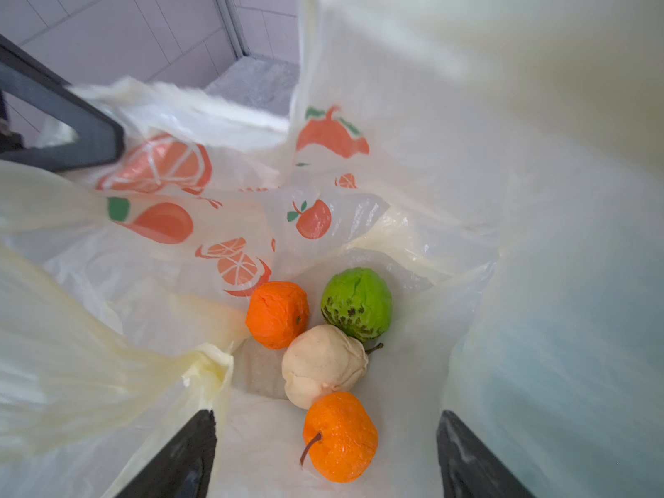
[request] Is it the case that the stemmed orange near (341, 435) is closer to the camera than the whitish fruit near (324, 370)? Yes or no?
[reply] Yes.
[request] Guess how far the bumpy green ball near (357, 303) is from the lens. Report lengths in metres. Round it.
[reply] Looks like 0.26 metres.
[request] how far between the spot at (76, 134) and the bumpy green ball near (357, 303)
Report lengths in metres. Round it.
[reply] Close to 0.22 metres.
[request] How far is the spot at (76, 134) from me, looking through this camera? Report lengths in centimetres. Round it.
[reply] 12 centimetres or so.
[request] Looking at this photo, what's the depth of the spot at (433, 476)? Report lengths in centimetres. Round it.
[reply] Around 24 centimetres.
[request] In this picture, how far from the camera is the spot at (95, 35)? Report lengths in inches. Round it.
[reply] Roughly 21 inches.
